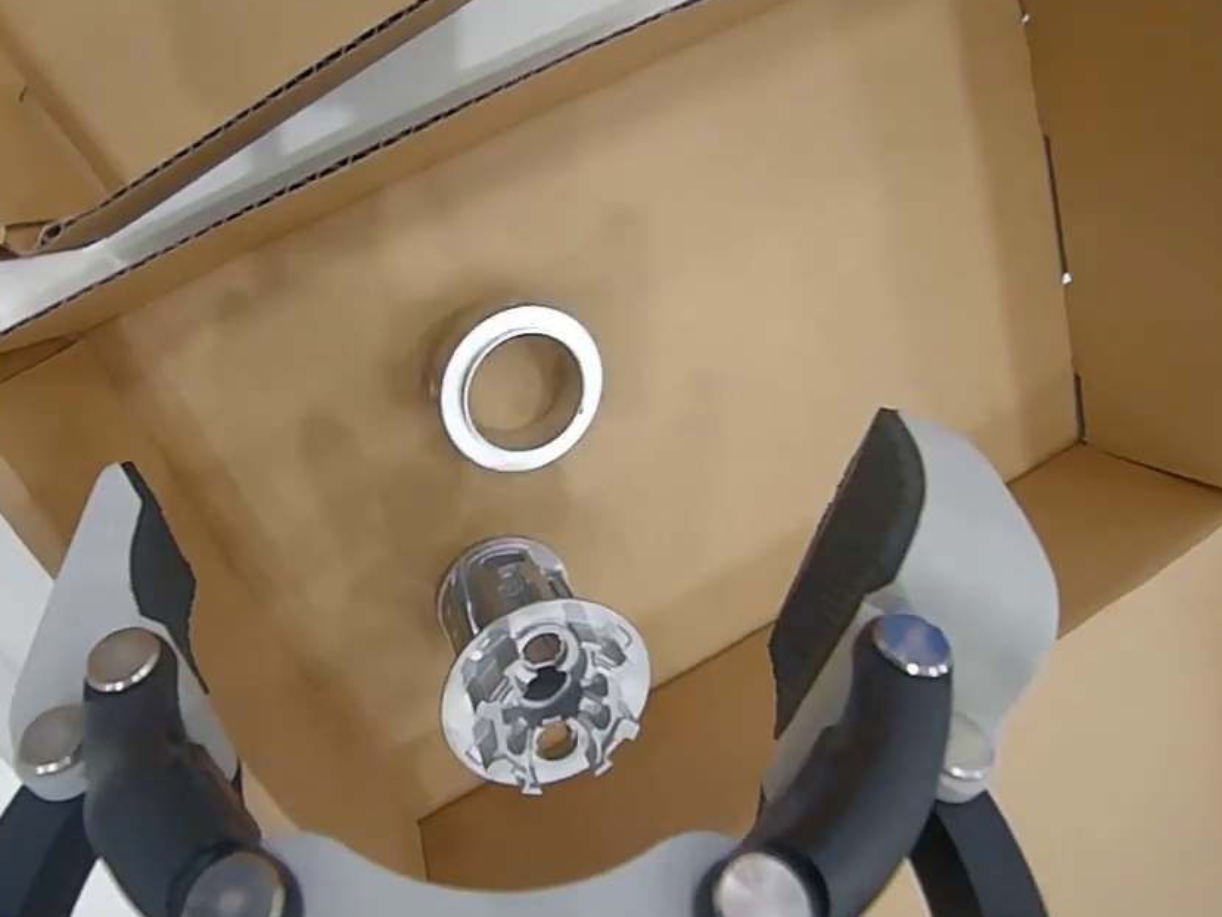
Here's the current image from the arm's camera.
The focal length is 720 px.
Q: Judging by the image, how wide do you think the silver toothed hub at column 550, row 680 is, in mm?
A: Just about 53 millimeters.
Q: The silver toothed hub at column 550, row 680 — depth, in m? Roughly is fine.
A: Somewhere near 0.18 meters.
